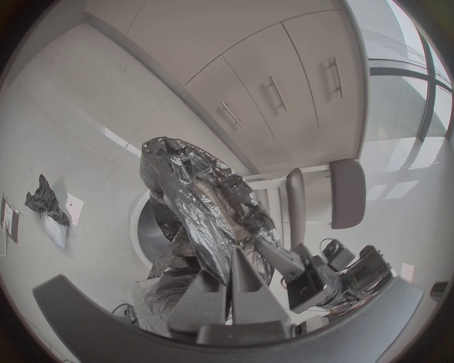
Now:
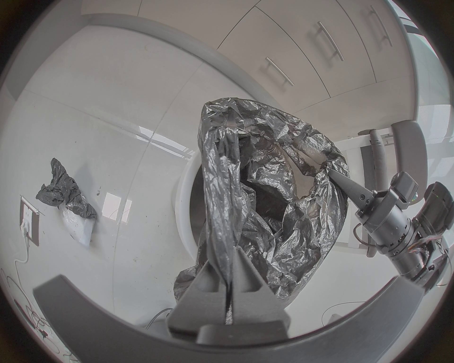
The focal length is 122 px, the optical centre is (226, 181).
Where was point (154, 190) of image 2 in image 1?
[115, 205]
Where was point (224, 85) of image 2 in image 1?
[186, 116]
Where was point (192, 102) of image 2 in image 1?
[154, 132]
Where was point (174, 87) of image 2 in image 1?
[142, 117]
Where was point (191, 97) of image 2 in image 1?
[154, 128]
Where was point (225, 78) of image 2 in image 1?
[189, 109]
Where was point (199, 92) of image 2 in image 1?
[162, 123]
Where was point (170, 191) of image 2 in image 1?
[128, 207]
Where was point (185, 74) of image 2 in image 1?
[154, 103]
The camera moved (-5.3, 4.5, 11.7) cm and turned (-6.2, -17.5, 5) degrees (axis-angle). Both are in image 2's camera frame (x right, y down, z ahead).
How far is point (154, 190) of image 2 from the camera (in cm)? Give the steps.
Match in image 1: (115, 205)
Lens distortion: too large to triangulate
Depth ≈ 30.7 cm
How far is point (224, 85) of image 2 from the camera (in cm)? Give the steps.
Match in image 1: (186, 116)
Lens distortion: too large to triangulate
Depth ≈ 46.6 cm
